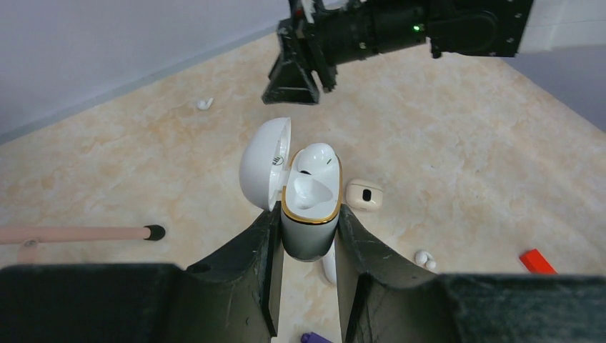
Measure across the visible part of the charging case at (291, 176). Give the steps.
True span: about 5.1 cm
Edge pixels: (257, 130), (334, 233)
Span in pixels = sqrt((334 - 257)^2 + (233 - 130)^2) = 129 px
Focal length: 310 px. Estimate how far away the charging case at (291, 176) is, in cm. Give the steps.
Depth = focal length * true span / span in pixels = 310 * 5.1 / 129 = 12.3 cm
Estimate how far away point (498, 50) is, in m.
0.267
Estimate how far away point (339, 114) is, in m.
0.537
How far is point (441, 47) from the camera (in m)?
0.282
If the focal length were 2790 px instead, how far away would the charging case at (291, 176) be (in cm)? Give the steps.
Depth = focal length * true span / span in pixels = 2790 * 5.1 / 129 = 110.3 cm
